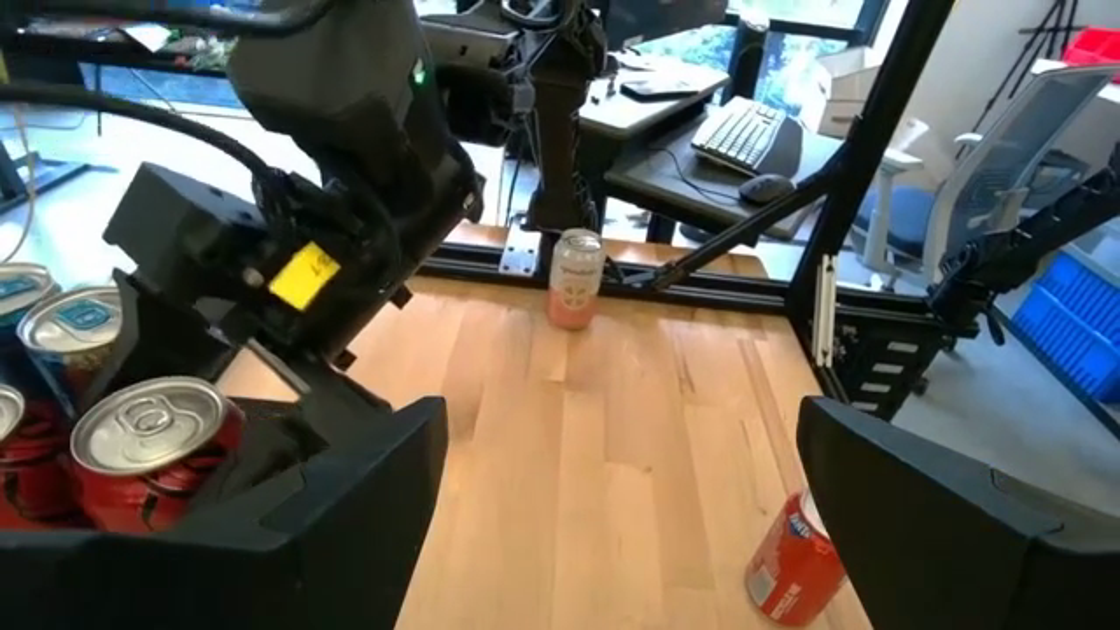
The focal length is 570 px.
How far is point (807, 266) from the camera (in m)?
0.80
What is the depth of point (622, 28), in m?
1.02
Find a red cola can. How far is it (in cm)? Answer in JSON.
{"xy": [153, 438], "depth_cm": 23.4}
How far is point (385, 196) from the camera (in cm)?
23.7
